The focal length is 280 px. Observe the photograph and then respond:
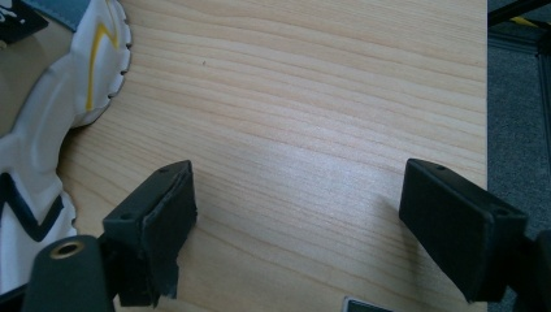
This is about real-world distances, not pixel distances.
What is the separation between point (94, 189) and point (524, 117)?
111.5 cm

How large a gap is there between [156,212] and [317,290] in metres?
0.060

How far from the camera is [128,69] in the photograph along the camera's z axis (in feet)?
0.470

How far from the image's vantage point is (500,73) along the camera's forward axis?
36.72 inches

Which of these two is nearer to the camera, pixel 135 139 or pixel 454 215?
pixel 454 215

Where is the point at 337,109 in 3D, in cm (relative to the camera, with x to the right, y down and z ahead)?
(2.9, -2.1, 13.0)

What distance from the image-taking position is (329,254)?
0.327ft

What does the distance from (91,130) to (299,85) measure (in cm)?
9.7

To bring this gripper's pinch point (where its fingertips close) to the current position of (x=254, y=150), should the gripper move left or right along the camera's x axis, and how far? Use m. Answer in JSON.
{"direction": "left", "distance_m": 0.018}

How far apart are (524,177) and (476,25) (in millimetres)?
832

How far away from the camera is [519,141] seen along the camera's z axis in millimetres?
811

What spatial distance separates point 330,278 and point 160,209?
2.43 inches

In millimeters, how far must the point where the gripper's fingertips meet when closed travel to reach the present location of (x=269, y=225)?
23

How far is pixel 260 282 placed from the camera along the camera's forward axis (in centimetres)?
9.5

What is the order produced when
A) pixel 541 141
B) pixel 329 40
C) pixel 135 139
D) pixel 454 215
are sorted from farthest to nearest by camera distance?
1. pixel 541 141
2. pixel 329 40
3. pixel 135 139
4. pixel 454 215

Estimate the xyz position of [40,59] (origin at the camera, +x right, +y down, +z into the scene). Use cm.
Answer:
(-8.2, -3.4, 9.8)

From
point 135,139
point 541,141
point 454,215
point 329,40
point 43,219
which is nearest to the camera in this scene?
point 454,215

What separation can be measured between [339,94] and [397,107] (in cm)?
2.7

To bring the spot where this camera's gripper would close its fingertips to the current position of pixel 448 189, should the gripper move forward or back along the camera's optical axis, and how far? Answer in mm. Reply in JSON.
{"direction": "back", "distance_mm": 43}

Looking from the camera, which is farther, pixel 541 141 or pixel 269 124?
pixel 541 141

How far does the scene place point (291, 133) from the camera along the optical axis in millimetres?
124

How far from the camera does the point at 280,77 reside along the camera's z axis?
0.140 meters

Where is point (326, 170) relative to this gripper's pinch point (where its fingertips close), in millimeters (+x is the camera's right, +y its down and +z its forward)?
(12, 0, 3)

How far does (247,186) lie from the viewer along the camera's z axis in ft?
0.367

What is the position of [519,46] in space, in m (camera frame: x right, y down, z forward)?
(0.865, -0.388, 0.994)

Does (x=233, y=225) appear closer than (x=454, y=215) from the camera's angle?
No

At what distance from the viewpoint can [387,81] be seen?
13.8 cm
